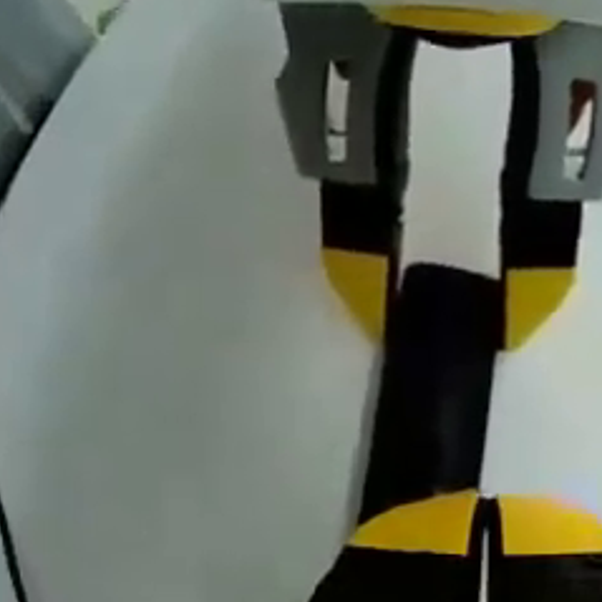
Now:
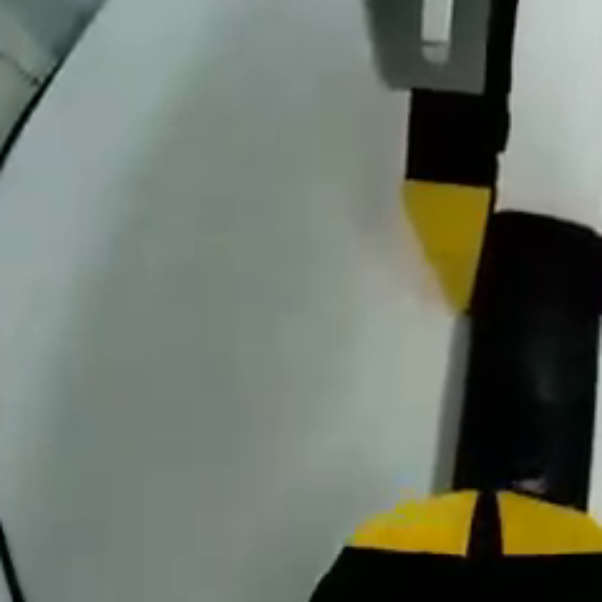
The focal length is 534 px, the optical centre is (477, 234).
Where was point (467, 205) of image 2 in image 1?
[371, 269]
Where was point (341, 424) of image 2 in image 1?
[277, 434]
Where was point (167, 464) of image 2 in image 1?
[138, 462]
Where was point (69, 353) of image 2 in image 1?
[58, 368]
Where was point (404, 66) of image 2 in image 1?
[313, 161]
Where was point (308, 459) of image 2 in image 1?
[250, 461]
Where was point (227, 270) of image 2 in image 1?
[188, 303]
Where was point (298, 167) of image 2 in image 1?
[248, 214]
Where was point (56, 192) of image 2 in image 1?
[46, 227]
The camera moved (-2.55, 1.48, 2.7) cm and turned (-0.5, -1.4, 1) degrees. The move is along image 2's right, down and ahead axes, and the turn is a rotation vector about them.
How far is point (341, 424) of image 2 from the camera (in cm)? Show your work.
Same point in image 1: (277, 434)
Lens distortion: too large to triangulate
Estimated depth ≈ 14.4 cm
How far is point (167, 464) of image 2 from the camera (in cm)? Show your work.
Same point in image 1: (138, 462)
Lens distortion: too large to triangulate
Estimated depth ≈ 13.0 cm
